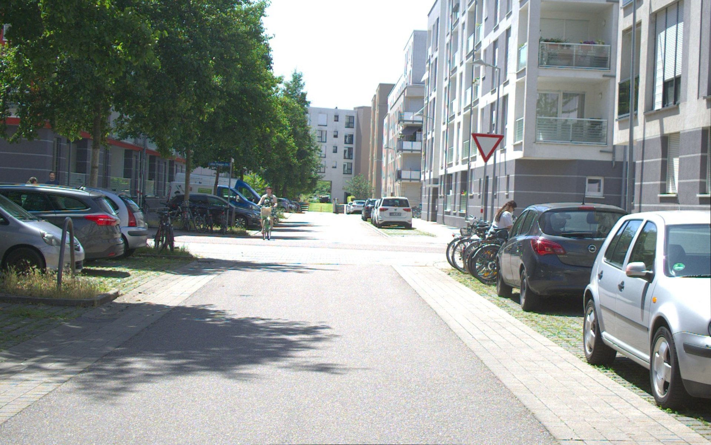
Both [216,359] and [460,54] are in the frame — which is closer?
[216,359]

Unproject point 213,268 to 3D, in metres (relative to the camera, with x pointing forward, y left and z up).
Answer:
(25.22, 2.77, -0.99)

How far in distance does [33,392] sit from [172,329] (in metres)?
4.53

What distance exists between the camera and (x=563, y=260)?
16.8 metres

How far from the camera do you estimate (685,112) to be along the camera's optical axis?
26856mm

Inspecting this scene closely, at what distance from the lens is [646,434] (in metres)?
8.27

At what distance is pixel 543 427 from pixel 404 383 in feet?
6.94

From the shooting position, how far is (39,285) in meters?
17.1

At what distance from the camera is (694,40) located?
26.7 meters

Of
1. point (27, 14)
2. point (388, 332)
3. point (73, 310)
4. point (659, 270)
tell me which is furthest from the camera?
point (27, 14)

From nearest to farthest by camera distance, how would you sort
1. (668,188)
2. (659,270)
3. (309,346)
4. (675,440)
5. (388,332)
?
(675,440)
(659,270)
(309,346)
(388,332)
(668,188)

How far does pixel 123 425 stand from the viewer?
820 cm

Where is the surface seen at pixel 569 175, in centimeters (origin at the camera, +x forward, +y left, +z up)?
(4798, -820, 157)

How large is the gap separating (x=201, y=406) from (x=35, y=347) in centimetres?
399

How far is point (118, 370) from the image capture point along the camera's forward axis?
10643mm

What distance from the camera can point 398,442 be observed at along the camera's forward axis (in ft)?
25.7

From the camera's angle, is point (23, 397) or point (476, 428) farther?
point (23, 397)

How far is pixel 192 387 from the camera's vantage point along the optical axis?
32.2 feet

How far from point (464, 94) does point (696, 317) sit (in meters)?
69.5

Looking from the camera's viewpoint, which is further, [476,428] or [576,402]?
[576,402]

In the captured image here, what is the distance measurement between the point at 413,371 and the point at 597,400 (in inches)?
73.5

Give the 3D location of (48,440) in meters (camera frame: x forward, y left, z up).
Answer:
(7.61, 1.83, -1.33)

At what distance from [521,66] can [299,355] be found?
4094 cm
